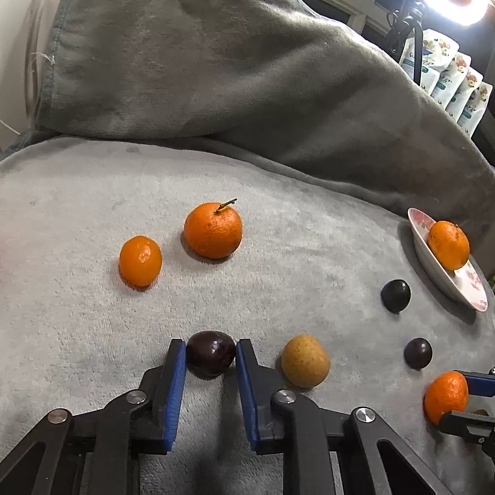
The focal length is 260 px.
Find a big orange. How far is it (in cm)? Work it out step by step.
Position in the image: (212, 230)
Edge pixels: (184, 233), (242, 227)
Apparent size = sqrt((242 - 184)**2 + (233 - 227)**2) = 58 px
Physical size ~ 3.6 cm
Distance = focal length * physical size / apparent size = 260 * 3.6 / 58 = 16.1 cm
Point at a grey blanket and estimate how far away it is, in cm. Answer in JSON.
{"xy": [56, 331], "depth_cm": 11.2}
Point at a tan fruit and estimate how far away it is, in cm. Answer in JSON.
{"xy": [305, 360], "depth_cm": 11.6}
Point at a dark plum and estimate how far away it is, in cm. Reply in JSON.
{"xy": [210, 353], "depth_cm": 11.4}
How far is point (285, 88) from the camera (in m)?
0.200
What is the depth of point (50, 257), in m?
0.138
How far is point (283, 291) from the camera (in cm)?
16.4
